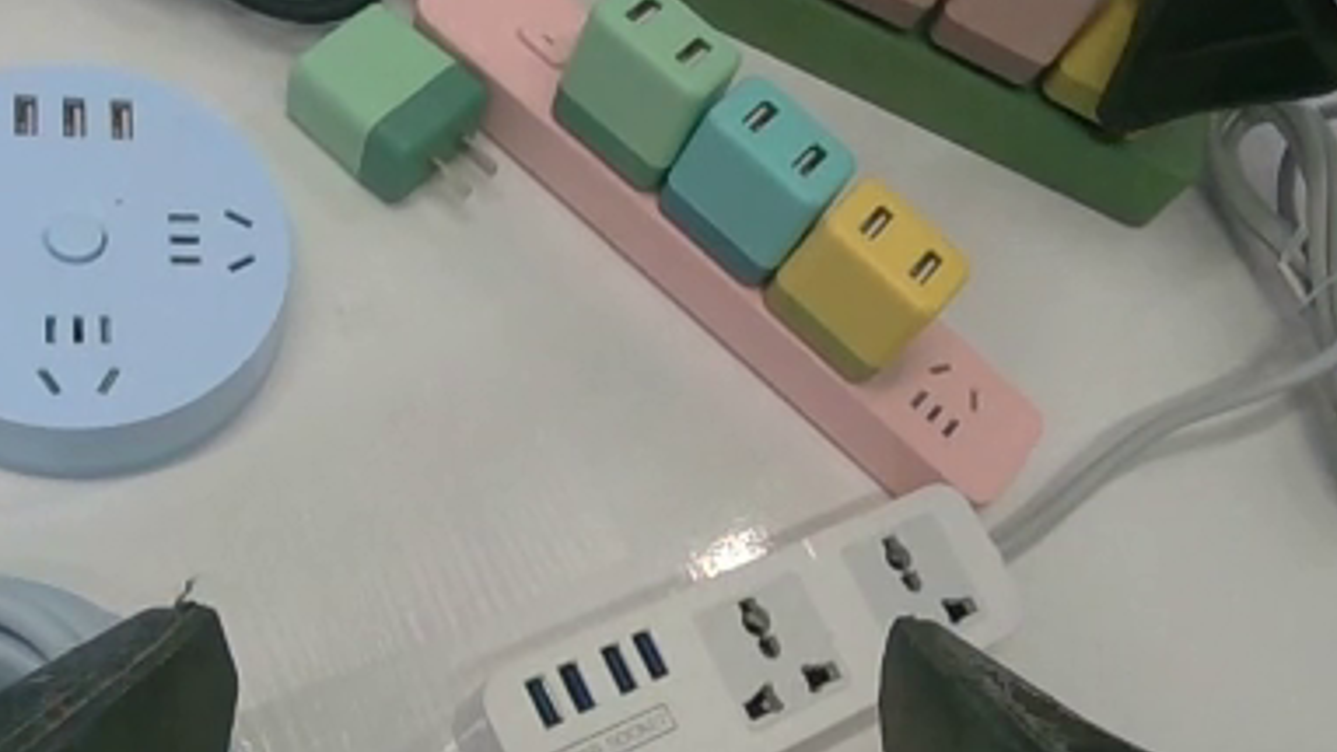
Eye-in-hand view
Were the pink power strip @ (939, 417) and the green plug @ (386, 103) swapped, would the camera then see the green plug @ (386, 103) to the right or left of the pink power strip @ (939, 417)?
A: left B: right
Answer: B
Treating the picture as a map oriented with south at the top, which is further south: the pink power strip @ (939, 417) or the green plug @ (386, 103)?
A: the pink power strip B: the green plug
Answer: B
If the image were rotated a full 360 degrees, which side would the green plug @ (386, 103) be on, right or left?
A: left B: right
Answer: A
